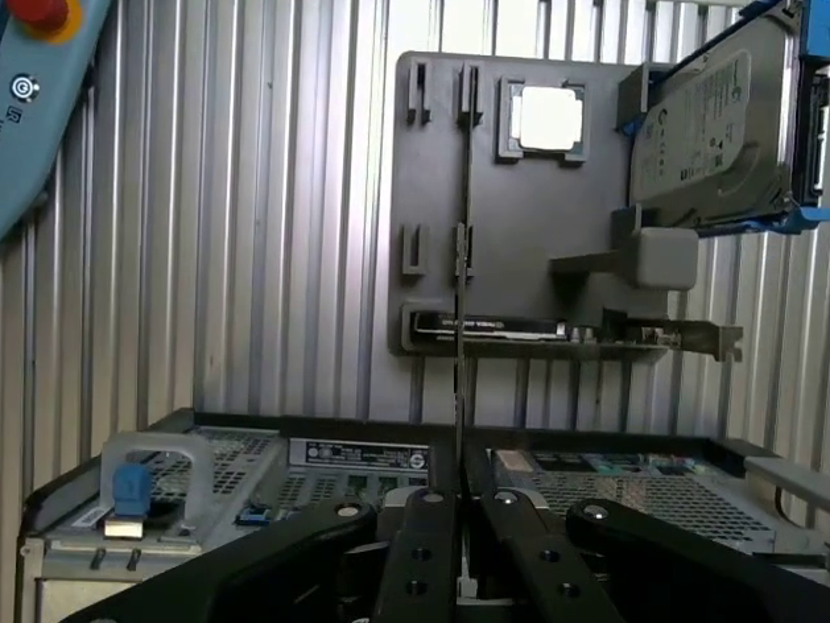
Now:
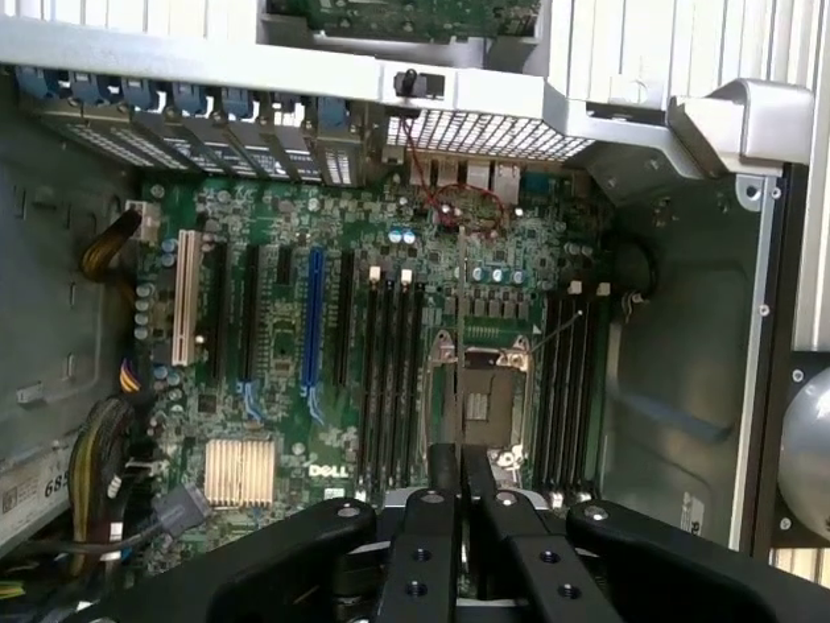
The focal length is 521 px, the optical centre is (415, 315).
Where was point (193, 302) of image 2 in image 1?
hidden
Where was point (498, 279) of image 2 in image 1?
hidden
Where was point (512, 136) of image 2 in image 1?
hidden
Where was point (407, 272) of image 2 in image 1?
hidden
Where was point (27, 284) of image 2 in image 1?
out of view
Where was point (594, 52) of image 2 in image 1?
hidden
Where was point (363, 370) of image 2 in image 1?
out of view
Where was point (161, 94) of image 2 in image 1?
hidden
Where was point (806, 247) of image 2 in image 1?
out of view
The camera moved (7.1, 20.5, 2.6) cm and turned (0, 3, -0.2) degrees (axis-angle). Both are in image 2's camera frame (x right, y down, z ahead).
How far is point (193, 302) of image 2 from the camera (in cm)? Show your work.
In image 1: hidden, so can't triangulate
Depth ≈ 33.8 cm
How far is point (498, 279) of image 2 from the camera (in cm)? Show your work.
In image 1: hidden, so can't triangulate
Depth ≈ 35.8 cm
